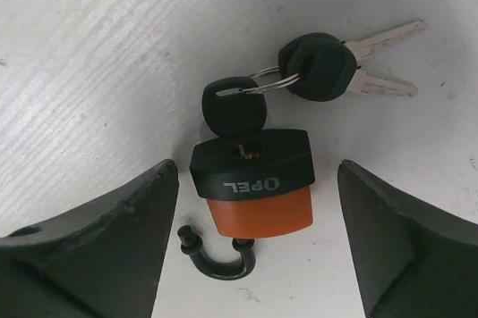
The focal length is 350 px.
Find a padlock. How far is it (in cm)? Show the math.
Position in the image: (253, 177)
Opposite edges: (191, 165), (310, 150)
Apparent span = sqrt((310 - 191)^2 + (165 - 150)^2) = 120 px
Physical span ≈ 4.4 cm
Distance from the camera = focal length * physical span / apparent span = 350 * 4.4 / 120 = 12.8 cm
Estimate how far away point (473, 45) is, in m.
0.127
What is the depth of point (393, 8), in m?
0.121
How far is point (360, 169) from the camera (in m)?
0.129
